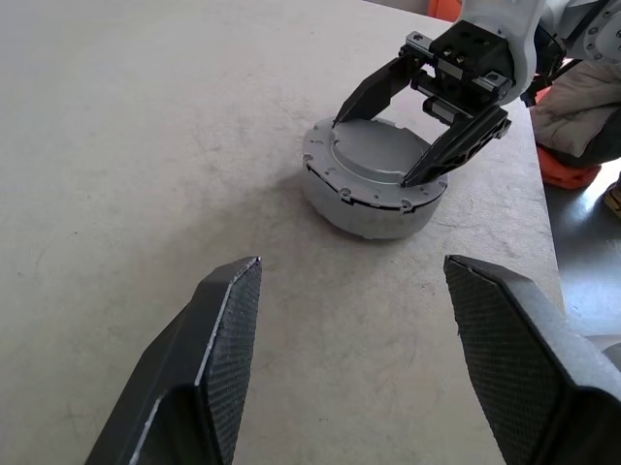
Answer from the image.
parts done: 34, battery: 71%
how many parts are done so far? 34 parts
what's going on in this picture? a robot gripper with dark fingers is at a round grey part on a pale tabletop, while another pair of black gripper fingers is open in the foreground.
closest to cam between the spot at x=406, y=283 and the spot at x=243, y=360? spot at x=243, y=360
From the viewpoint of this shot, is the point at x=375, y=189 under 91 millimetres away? No
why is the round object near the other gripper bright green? it's not green, the round object is grey.
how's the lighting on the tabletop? soft and fairly even, with faint shadows
